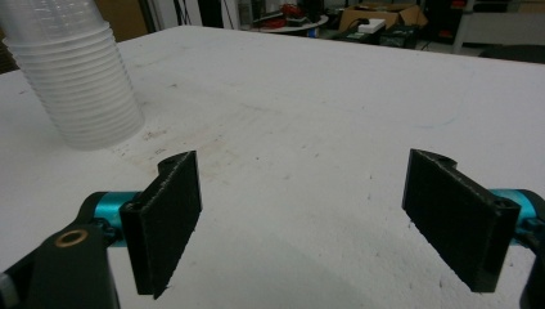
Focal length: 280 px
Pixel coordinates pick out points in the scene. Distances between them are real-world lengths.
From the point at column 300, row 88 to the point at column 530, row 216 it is 10.2 in.
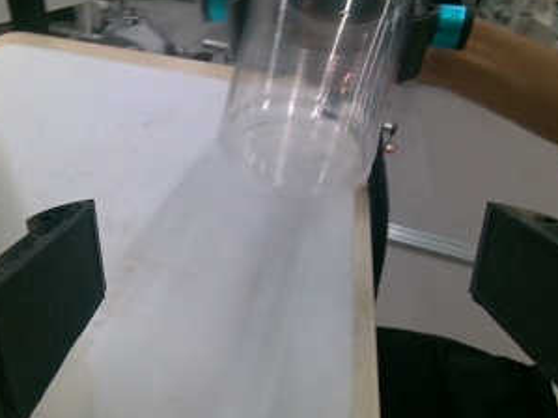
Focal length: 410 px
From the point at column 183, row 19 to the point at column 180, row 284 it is 127.1 in.
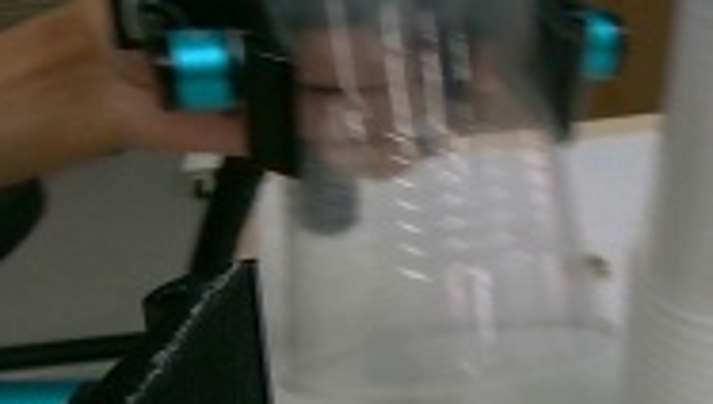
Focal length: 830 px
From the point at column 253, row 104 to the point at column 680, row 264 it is 4.9 in.
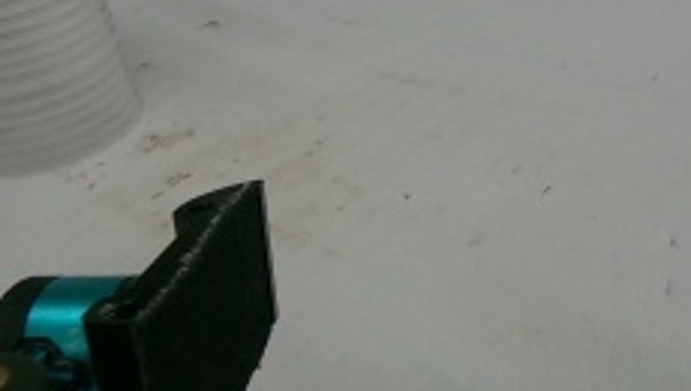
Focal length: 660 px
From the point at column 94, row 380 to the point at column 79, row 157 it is 8.0 in.
